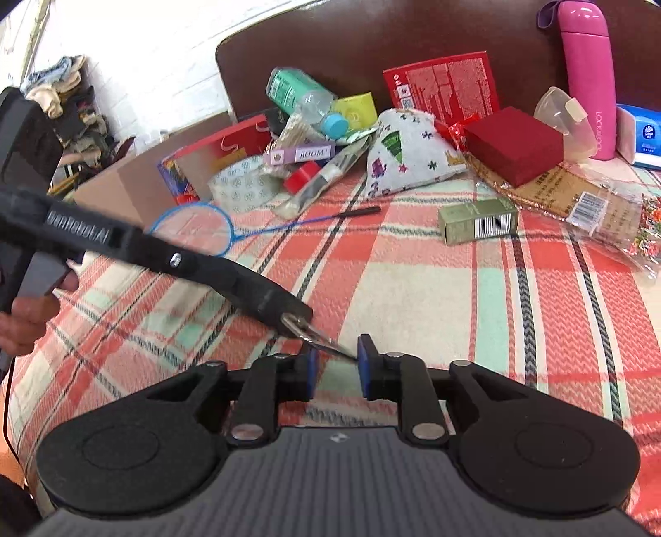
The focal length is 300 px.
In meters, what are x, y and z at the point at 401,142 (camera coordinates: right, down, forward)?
(0.064, -0.129, 0.294)

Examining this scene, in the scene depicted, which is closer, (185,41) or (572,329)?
(572,329)

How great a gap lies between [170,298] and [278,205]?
160 millimetres

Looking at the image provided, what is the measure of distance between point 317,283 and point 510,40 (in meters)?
0.382

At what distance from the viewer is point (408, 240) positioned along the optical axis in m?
0.239

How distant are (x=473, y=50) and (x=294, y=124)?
0.831 feet

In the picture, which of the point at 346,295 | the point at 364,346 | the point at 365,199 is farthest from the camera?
the point at 365,199

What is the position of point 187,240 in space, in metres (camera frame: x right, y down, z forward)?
(-0.190, -0.035, 0.355)

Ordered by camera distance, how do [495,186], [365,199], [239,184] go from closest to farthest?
[495,186] < [365,199] < [239,184]

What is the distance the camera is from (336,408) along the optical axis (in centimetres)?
14.7

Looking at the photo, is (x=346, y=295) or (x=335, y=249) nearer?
(x=346, y=295)

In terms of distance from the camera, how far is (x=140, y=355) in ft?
0.690

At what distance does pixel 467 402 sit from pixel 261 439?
48 millimetres

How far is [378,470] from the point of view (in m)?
0.045

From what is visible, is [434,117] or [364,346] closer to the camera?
[364,346]

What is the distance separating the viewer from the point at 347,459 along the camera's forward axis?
0.048m

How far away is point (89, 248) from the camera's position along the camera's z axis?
4.29 inches

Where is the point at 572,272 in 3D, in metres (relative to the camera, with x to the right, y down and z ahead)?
(0.158, 0.003, 0.166)

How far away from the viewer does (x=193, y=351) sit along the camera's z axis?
0.200 meters

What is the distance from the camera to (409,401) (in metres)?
0.069

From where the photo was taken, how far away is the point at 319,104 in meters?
0.352

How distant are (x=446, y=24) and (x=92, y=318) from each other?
1.881ft

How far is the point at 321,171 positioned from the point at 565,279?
26.6 cm
